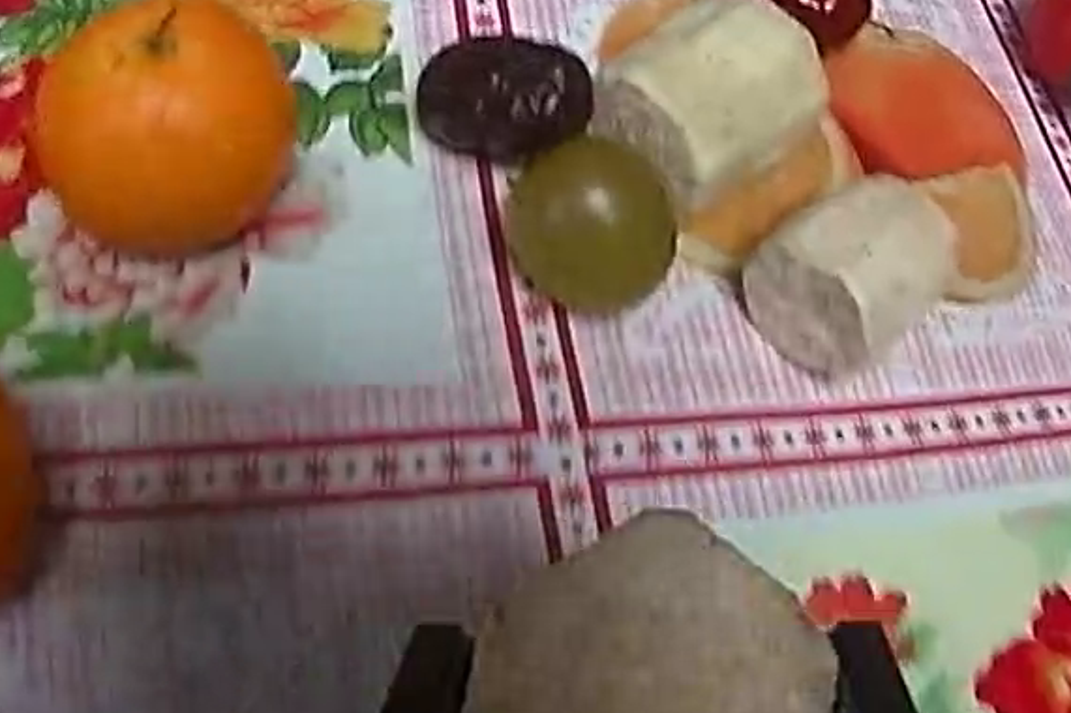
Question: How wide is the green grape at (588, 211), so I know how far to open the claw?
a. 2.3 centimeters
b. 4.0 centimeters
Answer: a

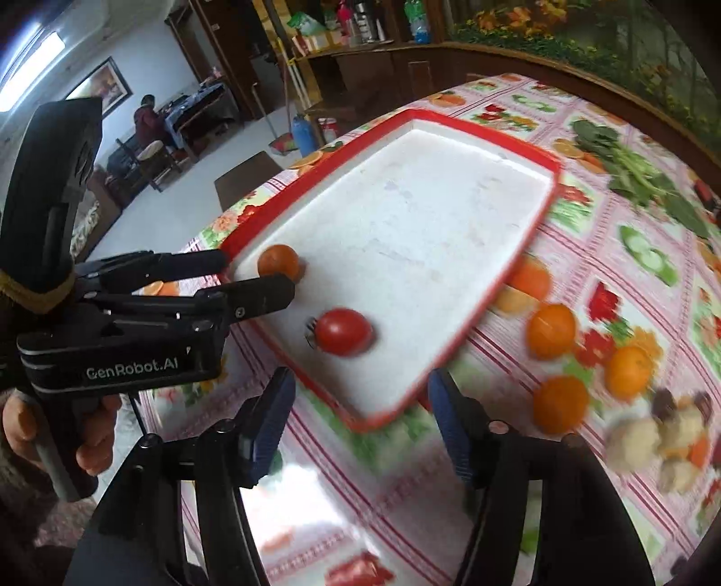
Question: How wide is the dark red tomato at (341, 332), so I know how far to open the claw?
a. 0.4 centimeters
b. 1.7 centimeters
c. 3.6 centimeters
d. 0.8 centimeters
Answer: c

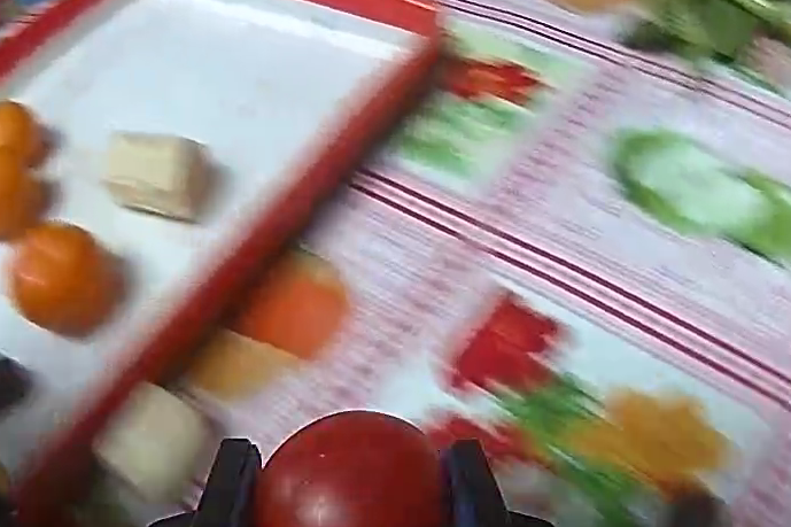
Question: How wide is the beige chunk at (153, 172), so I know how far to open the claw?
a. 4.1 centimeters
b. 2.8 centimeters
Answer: b

